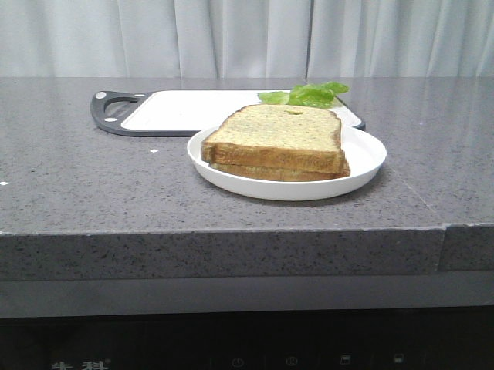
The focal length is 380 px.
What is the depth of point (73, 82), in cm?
85.2
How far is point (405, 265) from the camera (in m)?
0.274
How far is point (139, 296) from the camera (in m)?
0.305
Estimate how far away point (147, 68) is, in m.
0.834
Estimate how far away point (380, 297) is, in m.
0.313
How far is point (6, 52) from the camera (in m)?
0.819
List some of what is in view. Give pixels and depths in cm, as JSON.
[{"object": "green lettuce leaf", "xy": [319, 93], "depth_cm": 54.2}, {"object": "white round plate", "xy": [362, 150], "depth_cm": 38.3}, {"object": "white curtain", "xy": [39, 38], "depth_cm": 81.6}]
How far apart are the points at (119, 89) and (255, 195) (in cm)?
67.2
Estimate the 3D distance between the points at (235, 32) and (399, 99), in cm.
41.7
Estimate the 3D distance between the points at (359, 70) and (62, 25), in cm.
65.8
